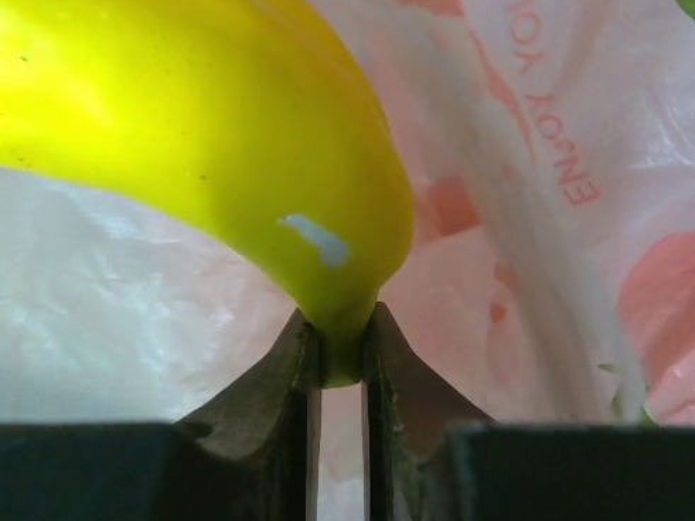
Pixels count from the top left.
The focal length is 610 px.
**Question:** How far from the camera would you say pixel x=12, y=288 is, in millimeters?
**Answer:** 187 mm

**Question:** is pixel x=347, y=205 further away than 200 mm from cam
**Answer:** nope

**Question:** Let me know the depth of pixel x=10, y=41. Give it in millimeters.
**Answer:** 71 mm

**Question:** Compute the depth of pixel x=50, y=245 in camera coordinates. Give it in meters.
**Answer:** 0.190 m

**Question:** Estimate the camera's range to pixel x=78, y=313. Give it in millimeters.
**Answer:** 191 mm

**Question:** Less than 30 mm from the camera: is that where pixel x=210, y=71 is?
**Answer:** nope

